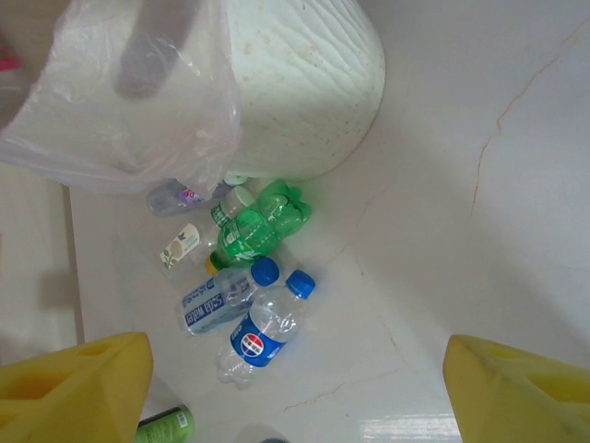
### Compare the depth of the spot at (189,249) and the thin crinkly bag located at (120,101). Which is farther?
spot at (189,249)

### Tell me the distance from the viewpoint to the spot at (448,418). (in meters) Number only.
0.326

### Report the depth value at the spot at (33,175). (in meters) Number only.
0.860

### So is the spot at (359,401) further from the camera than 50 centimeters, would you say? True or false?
False

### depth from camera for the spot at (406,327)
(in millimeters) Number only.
354

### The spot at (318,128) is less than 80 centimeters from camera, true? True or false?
True

